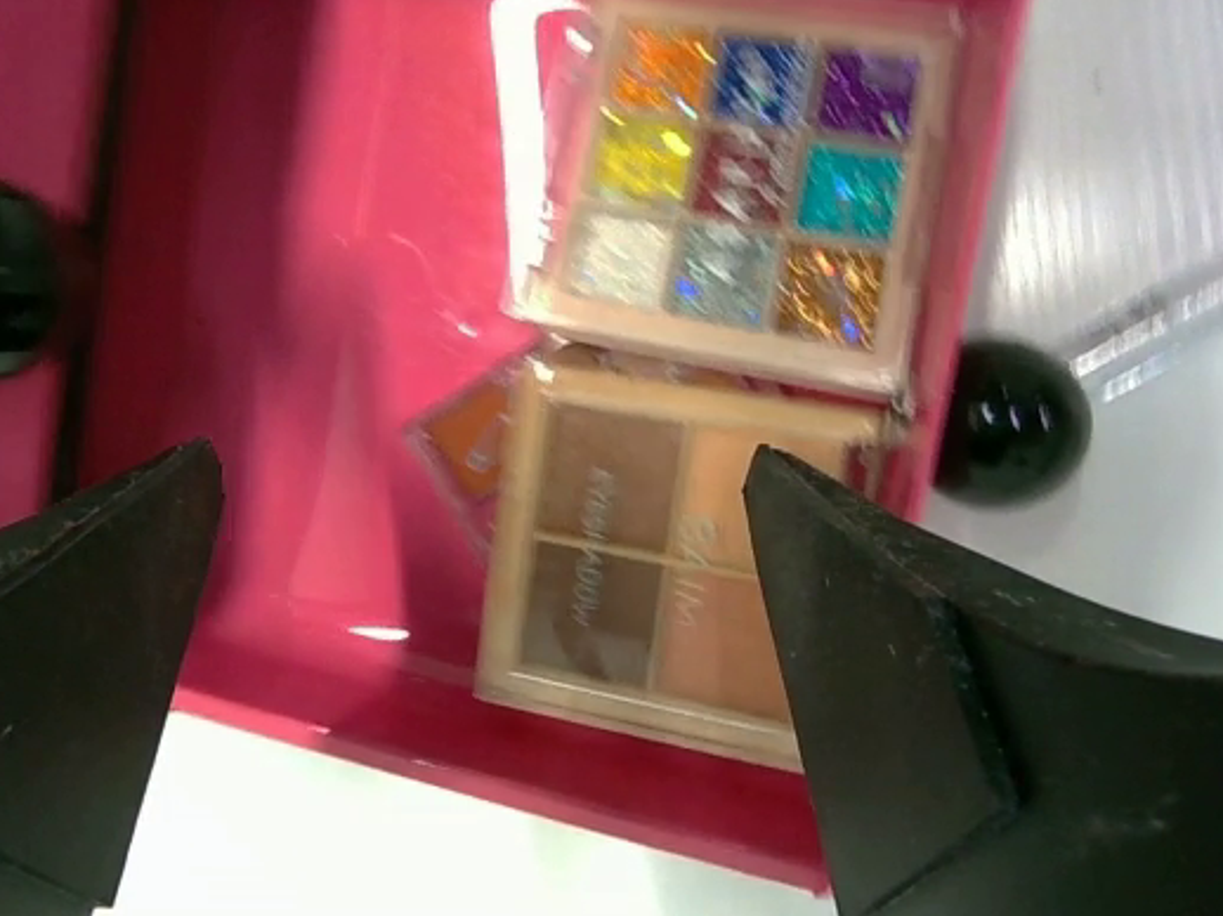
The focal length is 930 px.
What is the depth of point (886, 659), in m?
0.09
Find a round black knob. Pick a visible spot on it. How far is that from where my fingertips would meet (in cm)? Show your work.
Where the fingertips would meet: pixel (481, 468), depth ≈ 14.9 cm
Round black knob: pixel (1021, 411), depth ≈ 14.9 cm
Forward = object depth - fingertip depth = 14.9 - 14.9 = 0.0 cm
Right of the fingertips ≈ 8.7 cm
Down from the fingertips ≈ -0.9 cm
Distance = √(forward² + right² + down²) = √(0.0² + 8.7² + (-0.9)²) = 8.7 cm
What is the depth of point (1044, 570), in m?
0.20
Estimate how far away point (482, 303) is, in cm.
19.4
